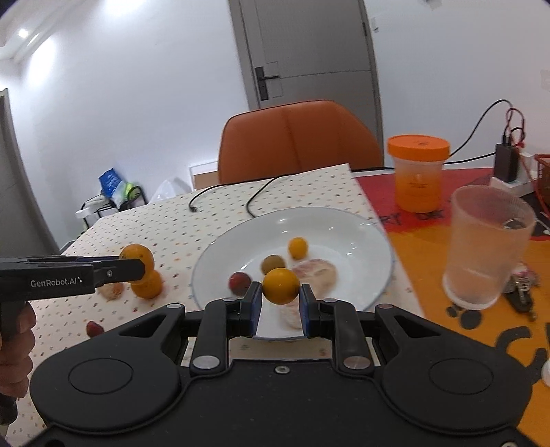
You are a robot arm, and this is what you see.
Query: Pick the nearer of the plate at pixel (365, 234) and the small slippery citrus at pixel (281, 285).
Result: the small slippery citrus
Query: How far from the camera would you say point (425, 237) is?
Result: about 31.1 cm
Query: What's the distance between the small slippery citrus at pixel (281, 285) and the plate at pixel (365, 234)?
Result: about 17.8 cm
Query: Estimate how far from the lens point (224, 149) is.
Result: about 64.0 cm
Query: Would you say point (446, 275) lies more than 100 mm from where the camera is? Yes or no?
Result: yes
